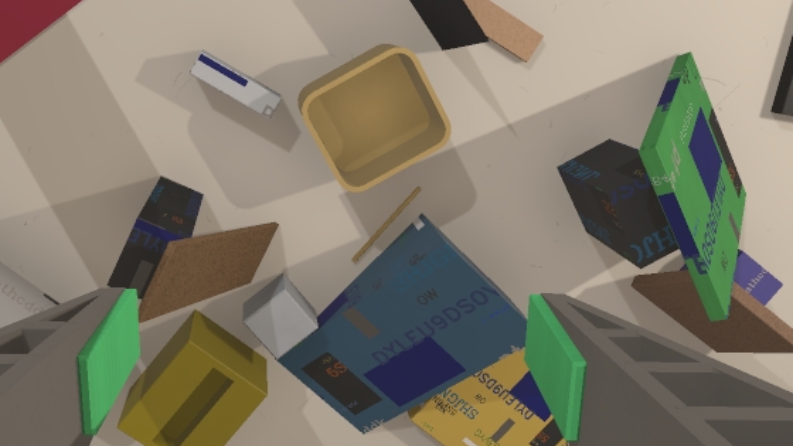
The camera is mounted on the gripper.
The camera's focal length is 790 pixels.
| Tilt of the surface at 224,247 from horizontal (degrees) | 65 |
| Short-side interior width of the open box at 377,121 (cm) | 6.2 |
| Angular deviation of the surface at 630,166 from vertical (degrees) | 0 |
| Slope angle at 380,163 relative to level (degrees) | 89 |
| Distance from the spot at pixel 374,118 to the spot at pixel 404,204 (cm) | 6.3 |
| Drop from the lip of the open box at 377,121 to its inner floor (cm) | 4.6 |
